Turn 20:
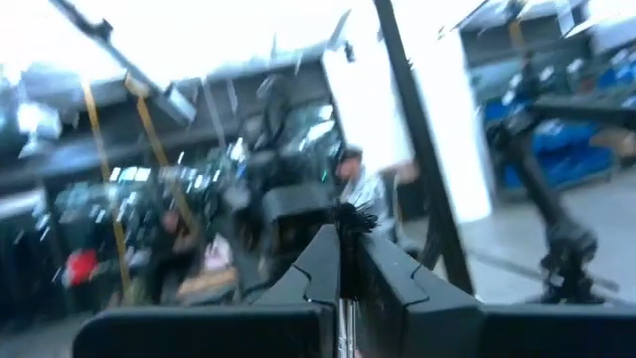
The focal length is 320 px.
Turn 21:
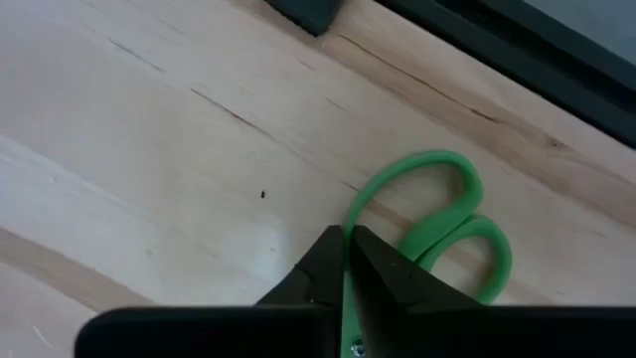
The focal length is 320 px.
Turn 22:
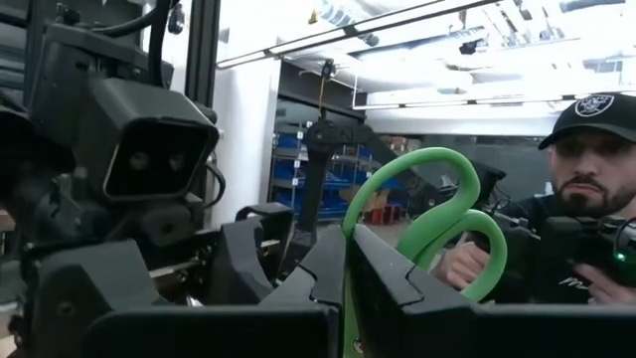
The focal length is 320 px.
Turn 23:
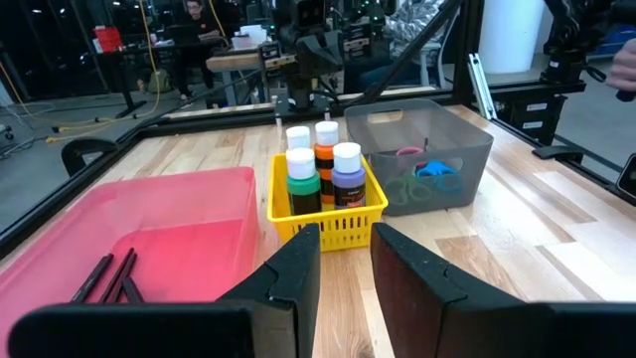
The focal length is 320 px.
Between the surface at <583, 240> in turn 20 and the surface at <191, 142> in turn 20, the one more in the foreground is the surface at <583, 240> in turn 20.
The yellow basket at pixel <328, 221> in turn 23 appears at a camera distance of 1 foot.
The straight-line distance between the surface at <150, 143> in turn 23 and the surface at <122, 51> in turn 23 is 12 feet.
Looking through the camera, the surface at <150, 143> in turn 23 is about 2 feet away.
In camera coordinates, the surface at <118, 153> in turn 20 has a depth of 13 feet.
